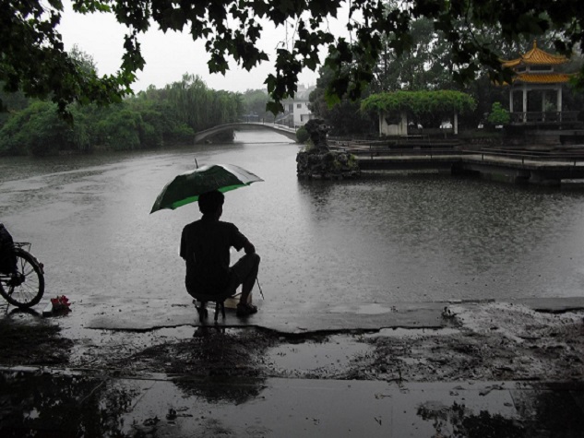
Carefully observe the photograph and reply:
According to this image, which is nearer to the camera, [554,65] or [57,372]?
[57,372]

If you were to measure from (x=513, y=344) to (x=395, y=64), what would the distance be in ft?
149

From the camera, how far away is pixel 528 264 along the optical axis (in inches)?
347

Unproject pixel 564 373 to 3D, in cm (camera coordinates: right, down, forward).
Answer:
(174, 99, 356)

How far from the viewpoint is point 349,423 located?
9.59 ft

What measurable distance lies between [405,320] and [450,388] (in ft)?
5.18

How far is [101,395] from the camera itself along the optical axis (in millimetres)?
3307

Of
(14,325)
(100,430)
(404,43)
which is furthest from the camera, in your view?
(14,325)

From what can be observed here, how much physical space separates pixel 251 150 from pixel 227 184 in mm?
45767

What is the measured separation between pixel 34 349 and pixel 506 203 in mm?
13943

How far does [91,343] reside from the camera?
4.44 m

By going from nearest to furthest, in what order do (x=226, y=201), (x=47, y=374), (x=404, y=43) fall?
1. (x=47, y=374)
2. (x=404, y=43)
3. (x=226, y=201)

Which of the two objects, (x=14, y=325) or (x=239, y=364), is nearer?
(x=239, y=364)

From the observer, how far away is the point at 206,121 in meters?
63.9

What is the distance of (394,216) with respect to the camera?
46.5 feet

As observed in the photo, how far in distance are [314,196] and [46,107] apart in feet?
130

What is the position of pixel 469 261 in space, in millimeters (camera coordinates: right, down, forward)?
(2886, 691, 9094)

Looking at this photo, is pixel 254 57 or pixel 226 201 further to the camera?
pixel 226 201

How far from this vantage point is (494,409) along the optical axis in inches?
118

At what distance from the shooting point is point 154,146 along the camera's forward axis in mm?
57406

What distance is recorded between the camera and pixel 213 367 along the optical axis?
381 centimetres

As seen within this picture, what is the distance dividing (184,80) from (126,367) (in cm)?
6503

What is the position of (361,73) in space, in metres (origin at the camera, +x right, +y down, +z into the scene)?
(0.54, -1.13, 4.34)
